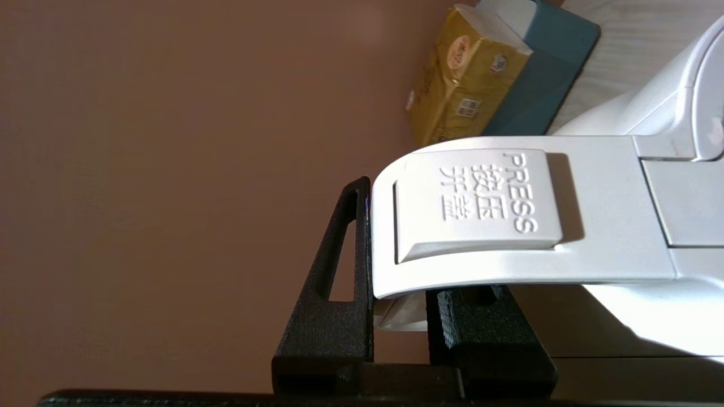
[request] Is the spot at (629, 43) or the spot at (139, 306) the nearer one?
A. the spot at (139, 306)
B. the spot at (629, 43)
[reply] B
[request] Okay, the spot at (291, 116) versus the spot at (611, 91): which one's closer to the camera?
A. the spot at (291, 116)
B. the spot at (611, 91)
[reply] B
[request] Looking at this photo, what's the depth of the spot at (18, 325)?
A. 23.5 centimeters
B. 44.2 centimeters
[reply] B
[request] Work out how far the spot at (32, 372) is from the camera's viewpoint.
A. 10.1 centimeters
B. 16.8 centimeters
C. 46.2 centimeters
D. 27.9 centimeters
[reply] C
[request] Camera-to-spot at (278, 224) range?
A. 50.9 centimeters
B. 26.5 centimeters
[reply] A
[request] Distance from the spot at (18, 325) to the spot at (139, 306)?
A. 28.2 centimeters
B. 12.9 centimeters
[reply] B
